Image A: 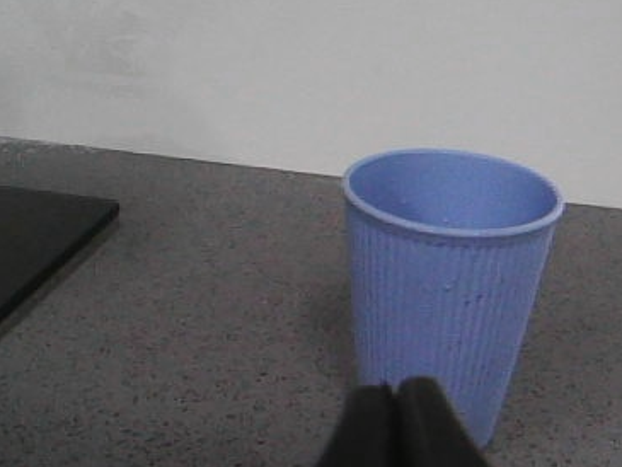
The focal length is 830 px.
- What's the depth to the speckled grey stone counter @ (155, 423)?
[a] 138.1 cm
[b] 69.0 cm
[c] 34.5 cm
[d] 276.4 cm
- [c] 34.5 cm
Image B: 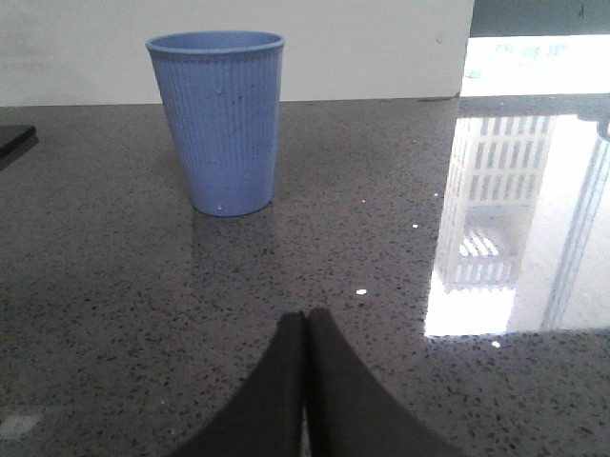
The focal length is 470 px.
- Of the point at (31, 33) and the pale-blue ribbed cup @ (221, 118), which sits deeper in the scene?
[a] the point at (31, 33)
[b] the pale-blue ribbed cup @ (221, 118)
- [a] the point at (31, 33)
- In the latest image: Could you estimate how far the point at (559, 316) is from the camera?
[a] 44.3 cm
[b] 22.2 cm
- [b] 22.2 cm
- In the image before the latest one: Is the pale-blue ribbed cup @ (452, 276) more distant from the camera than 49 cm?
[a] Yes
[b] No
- [b] No
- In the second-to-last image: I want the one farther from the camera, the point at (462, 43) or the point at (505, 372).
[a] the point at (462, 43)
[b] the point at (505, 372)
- [a] the point at (462, 43)
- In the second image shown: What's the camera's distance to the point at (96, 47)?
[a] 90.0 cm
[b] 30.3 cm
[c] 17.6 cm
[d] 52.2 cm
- [d] 52.2 cm
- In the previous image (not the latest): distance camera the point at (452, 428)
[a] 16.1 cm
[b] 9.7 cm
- [b] 9.7 cm
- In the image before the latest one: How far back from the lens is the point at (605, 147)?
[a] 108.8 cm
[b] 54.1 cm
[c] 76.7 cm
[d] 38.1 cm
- [b] 54.1 cm
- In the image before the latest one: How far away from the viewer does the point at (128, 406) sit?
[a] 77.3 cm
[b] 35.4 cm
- [b] 35.4 cm
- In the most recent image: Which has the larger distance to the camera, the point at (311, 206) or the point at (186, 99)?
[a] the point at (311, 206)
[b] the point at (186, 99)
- [a] the point at (311, 206)
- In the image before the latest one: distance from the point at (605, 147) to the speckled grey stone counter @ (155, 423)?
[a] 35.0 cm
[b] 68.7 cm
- [a] 35.0 cm
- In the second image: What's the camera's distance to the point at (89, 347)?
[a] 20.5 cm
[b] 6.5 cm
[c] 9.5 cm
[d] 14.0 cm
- [a] 20.5 cm
